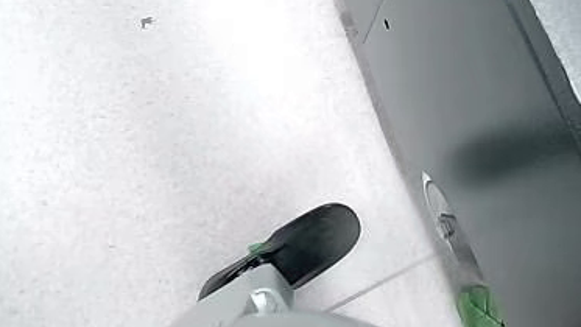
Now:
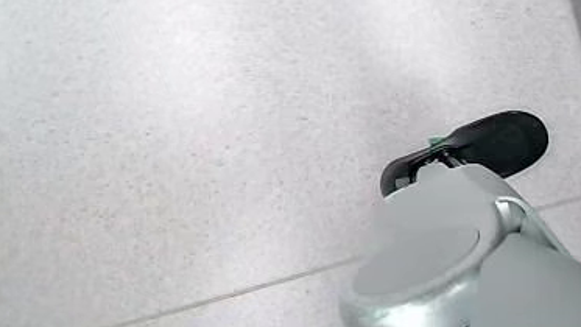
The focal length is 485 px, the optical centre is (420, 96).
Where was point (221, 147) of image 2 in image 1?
[14, 293]
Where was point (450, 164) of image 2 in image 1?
[261, 270]
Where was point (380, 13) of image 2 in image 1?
[189, 129]
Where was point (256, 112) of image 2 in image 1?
[54, 249]
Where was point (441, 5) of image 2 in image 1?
[250, 115]
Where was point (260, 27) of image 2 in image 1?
[56, 158]
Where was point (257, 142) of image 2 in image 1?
[57, 281]
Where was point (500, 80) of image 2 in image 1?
[313, 177]
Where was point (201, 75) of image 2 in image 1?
out of view
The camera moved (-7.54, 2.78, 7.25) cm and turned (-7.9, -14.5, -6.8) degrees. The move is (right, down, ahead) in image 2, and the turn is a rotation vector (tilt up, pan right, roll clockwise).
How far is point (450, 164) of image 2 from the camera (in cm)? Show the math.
In image 1: (261, 270)
Lens distortion: small
Corrected for the turn = (261, 270) rotated by (7.9, 14.5, 6.8) degrees = (378, 180)
Parallax in x = 378 − 450 = -72 px
Pixels from centre = 378 − 420 = -42 px
Depth = (focal length × move right − pixels from centre × move ahead) ÷ parallax = (485 × (-7.54) − (-42) × 7.25) ÷ (-72) = (-3656.9 − (-304.5)) ÷ (-72) = -3352.4 ÷ (-72) = 46.6 cm
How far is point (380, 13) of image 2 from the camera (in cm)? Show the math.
In image 1: (189, 129)
Lens distortion: small
Corrected for the turn = (189, 129) rotated by (7.9, 14.5, 6.8) degrees = (327, 43)
Parallax in x = 327 − 380 = -53 px
Pixels from centre = 327 − 420 = -93 px
Depth = (focal length × move right − pixels from centre × move ahead) ÷ parallax = (485 × (-7.54) − (-93) × 7.25) ÷ (-53) = (-3656.9 − (-674.25)) ÷ (-53) = -2982.65 ÷ (-53) = 56.3 cm
